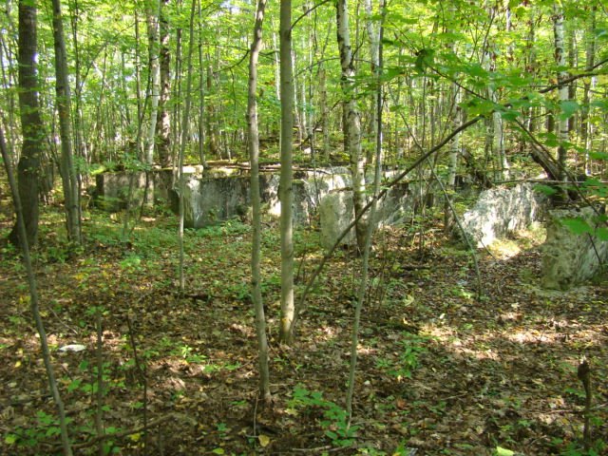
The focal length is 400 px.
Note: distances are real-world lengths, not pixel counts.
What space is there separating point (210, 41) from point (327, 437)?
897cm

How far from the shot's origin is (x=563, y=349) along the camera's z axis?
14.6 ft

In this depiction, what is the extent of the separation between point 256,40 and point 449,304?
4450 millimetres

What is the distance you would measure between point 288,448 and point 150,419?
1.03m

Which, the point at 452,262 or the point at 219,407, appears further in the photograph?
the point at 452,262

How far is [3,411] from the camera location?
113 inches

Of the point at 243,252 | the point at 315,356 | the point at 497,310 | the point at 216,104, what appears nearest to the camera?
the point at 315,356

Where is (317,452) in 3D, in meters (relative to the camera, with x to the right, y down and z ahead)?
(0.09, 1.51, 2.70)

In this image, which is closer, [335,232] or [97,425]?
[97,425]

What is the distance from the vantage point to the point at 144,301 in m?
5.17

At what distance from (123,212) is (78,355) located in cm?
772

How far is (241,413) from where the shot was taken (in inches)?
120

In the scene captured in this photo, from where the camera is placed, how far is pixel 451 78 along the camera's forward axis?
218 cm

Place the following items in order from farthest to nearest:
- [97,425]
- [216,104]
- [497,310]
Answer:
1. [216,104]
2. [497,310]
3. [97,425]

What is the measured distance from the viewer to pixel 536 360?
422cm

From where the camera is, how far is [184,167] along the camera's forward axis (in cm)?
1205

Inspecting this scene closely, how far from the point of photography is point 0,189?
12.8 metres

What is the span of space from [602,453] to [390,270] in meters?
4.13

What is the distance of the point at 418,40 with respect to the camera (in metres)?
6.45

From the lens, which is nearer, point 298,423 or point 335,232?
point 298,423

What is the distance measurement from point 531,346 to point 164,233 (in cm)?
744

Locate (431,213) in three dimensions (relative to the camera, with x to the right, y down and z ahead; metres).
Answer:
(2.87, -0.33, 9.02)

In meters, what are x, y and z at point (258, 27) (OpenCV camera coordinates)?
(-0.36, -1.59, 3.18)
